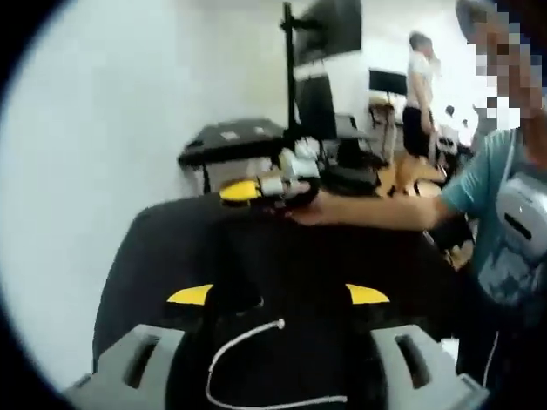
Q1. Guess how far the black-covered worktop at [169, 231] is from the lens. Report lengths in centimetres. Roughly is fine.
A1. Depth: 37 centimetres.

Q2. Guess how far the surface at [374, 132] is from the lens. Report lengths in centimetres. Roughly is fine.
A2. Depth: 252 centimetres.

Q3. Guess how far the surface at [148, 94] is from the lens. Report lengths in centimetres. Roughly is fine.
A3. Depth: 53 centimetres.

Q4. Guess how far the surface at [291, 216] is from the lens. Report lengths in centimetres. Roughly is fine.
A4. Depth: 36 centimetres.

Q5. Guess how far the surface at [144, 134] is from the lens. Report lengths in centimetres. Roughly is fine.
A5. Depth: 53 centimetres.

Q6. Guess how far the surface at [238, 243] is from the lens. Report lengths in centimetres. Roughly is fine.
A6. Depth: 34 centimetres.

